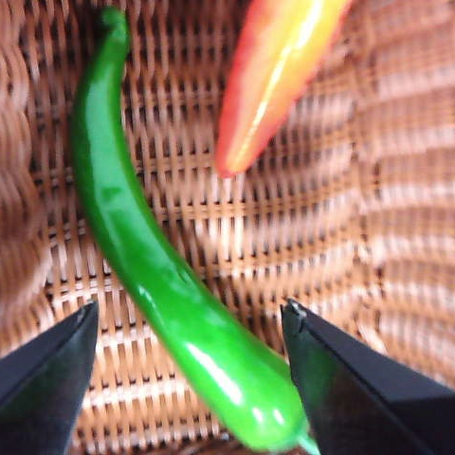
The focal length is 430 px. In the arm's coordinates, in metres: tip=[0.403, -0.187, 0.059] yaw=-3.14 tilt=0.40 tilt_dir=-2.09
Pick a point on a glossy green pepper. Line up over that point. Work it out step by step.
Glossy green pepper: at (156, 275)
Spot straight below the gripper: (184, 307)
Offset right in the image ≈ -0.009 m
Offset up in the image ≈ 0.011 m
Image right, in the arm's axes = (cos(yaw), sin(yaw)) = (cos(-3.14), sin(-3.14)) = (-1.000, -0.002)
Image up, in the arm's axes = (-sin(yaw), cos(yaw)) = (0.002, -1.000)
Move = offset right × image right + offset up × image up = -0.009 × (-1.000, -0.002) + 0.011 × (0.002, -1.000) = (0.009, -0.011) m
Target = tip + move = (0.403, -0.187) + (0.009, -0.011) = (0.412, -0.198) m
Length of the move = √(0.009² + (-0.011)²) = 0.014 m
Lined up already (within 0.02 m)? 0.014 < 0.02, so yes
